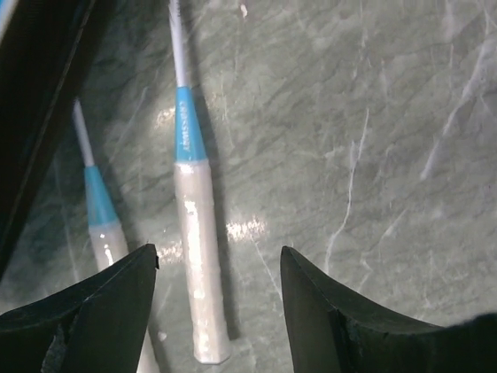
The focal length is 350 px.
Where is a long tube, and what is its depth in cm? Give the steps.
Location: (193, 181)
Edge pixels: (175, 184), (211, 180)
Size in pixels = √((211 − 175)² + (184 − 180)²) = 36 px
Physical size ≈ 2.5 cm
Depth = focal length × physical size / size in pixels = 350 × 2.5 / 36 = 24.3 cm
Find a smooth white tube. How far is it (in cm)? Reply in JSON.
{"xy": [107, 237], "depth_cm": 26.5}
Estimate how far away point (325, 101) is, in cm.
22.4
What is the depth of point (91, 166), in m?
0.258
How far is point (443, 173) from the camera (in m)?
0.221
